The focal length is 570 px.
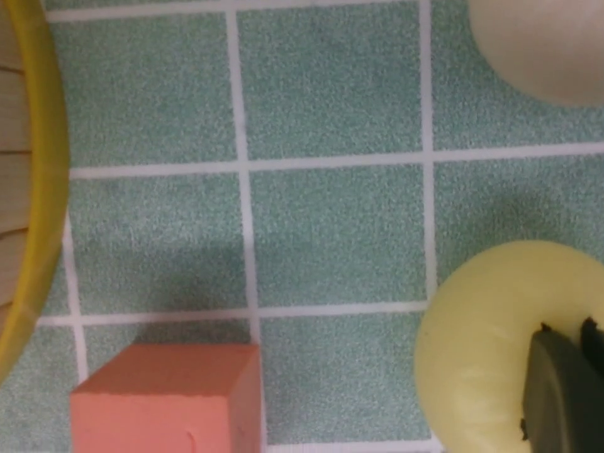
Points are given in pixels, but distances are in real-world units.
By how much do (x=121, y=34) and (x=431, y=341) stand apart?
111mm

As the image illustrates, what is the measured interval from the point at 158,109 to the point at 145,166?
0.051ft

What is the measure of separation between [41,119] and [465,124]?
0.11 metres

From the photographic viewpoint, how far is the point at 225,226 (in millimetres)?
156

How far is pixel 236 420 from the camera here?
0.432 feet

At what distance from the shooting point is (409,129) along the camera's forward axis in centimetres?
14.6

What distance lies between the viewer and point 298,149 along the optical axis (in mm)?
151

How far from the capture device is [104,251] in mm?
162

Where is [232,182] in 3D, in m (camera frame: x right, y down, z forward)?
(-0.018, -0.012, 0.154)

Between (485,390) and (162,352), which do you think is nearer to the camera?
(485,390)

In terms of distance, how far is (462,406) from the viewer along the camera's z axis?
118 mm

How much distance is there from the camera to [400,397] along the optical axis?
0.508 feet

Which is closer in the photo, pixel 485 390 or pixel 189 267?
pixel 485 390

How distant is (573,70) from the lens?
0.11m

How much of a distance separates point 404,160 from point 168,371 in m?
0.08

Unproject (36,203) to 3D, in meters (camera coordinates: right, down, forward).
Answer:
(-0.066, -0.006, 0.148)

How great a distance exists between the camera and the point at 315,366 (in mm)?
157

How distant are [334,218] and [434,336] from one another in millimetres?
43

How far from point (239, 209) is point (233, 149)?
0.02 meters

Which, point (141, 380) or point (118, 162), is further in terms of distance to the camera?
point (118, 162)

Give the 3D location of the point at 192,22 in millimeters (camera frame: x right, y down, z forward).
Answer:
(-28, -53, 151)
